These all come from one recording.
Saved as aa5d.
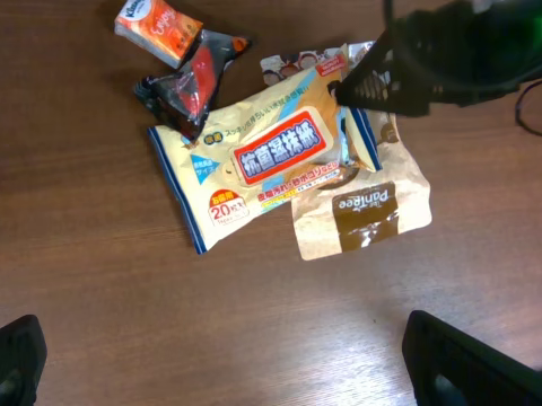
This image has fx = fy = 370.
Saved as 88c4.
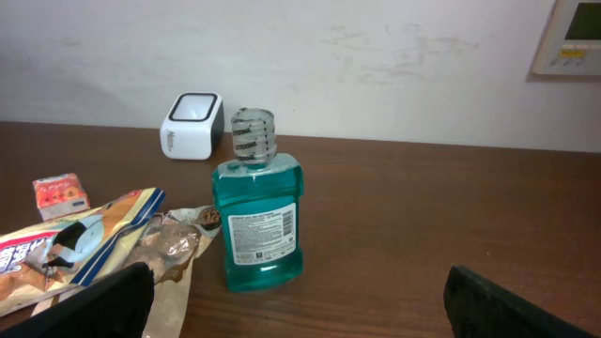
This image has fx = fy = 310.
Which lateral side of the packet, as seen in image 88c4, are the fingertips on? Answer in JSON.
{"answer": "right"}
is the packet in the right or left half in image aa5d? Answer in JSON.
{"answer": "left"}
